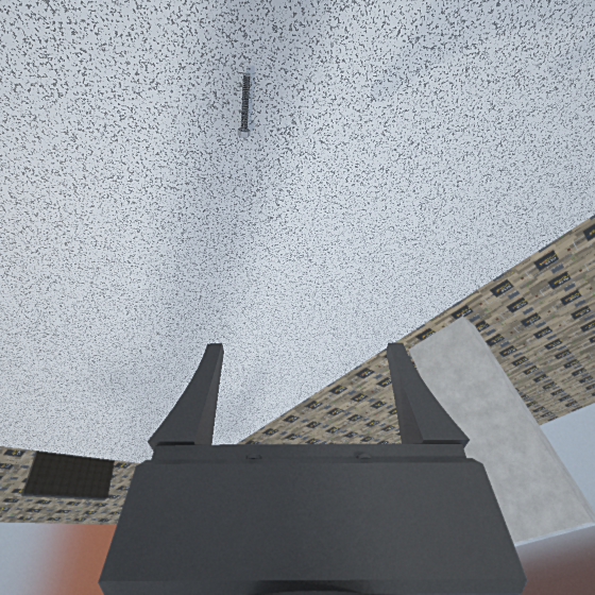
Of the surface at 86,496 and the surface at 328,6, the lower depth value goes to the surface at 328,6.
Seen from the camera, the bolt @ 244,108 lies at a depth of 0.191 metres.
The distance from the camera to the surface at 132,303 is 0.286 metres.
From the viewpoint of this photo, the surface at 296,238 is 0.265 metres away.
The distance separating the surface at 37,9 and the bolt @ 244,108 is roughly 0.095 metres.
